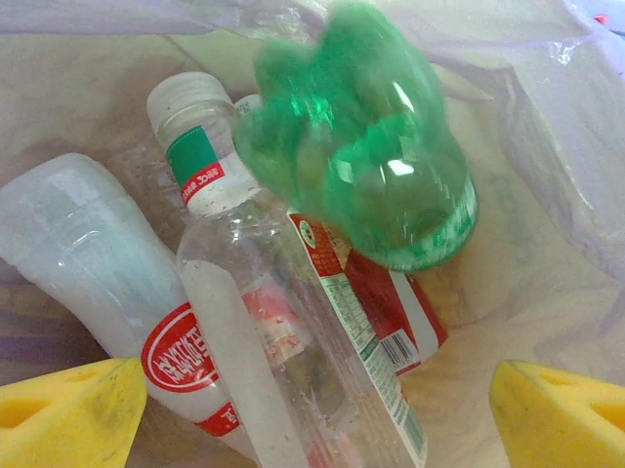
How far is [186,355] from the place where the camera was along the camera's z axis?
6.41 inches

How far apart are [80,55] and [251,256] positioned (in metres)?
0.113

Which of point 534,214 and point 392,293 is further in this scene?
point 392,293

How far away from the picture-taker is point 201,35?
18.8cm

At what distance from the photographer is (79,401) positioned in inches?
2.67

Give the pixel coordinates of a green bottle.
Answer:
[361,136]

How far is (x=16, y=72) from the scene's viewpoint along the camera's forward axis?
142mm

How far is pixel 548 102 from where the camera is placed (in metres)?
0.145

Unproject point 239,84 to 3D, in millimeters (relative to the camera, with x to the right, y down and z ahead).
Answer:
(-43, -89, 227)

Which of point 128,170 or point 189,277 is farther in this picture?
point 128,170

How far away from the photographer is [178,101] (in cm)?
18.1

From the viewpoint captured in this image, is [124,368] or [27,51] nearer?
[124,368]

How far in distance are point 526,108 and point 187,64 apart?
0.166 m

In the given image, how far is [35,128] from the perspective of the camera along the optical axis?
6.61 inches

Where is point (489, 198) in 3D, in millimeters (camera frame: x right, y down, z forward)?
(87, -17, 187)

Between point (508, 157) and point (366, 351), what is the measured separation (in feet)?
0.348

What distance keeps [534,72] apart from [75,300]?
0.206m

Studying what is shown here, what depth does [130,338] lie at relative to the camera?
0.533 feet
